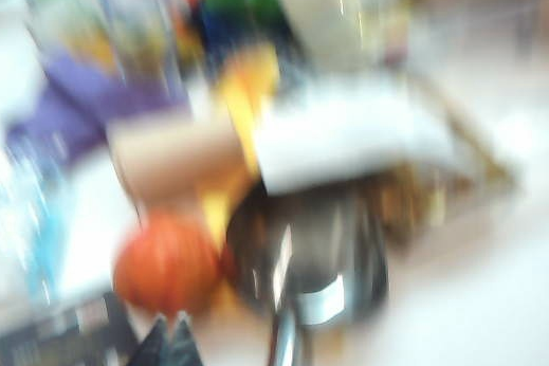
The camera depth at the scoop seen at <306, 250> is 0.349 metres.
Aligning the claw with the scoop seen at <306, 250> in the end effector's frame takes 0.070 metres right and 0.155 metres down.
